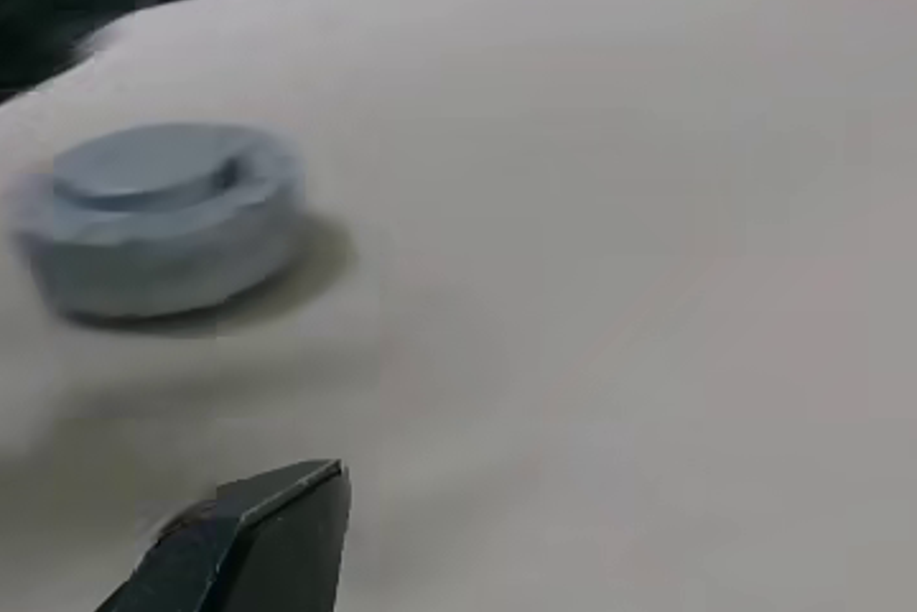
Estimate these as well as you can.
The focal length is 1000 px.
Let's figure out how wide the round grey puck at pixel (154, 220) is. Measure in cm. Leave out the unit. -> 8.6
